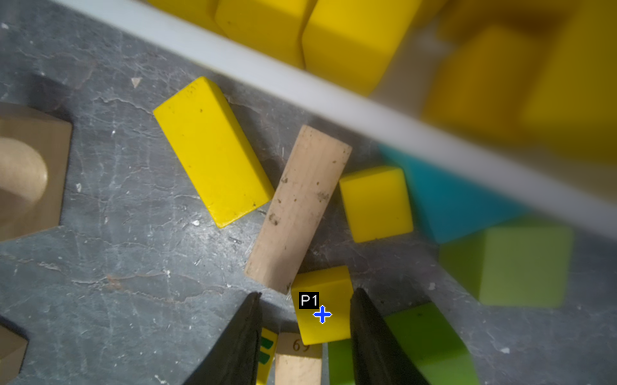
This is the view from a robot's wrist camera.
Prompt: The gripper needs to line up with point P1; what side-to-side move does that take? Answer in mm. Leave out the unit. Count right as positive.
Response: 9

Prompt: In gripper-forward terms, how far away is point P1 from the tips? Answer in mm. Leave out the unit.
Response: 7

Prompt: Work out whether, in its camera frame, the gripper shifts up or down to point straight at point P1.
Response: down

